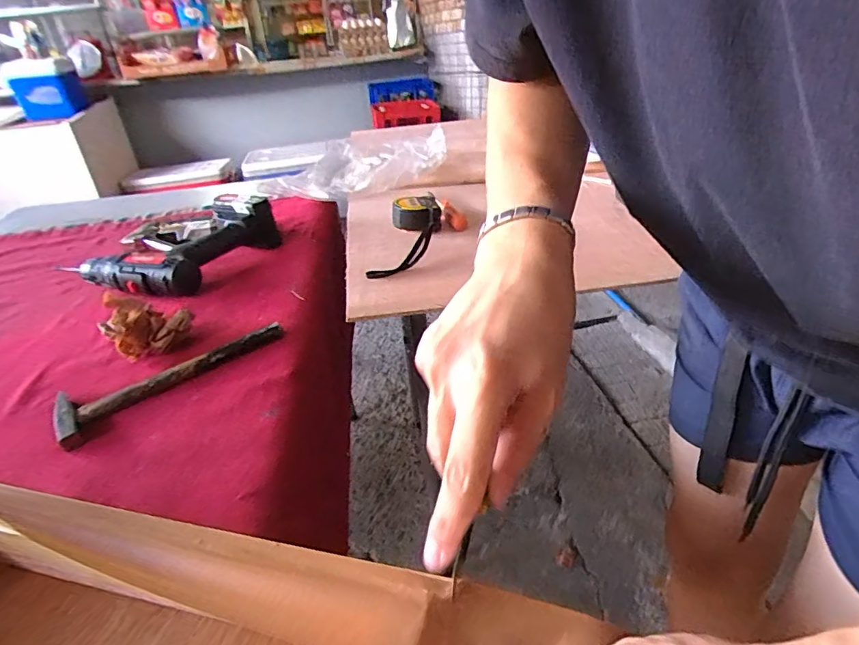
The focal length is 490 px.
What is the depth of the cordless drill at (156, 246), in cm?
69.2
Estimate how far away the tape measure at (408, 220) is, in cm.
64.6
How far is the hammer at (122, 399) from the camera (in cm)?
47.2
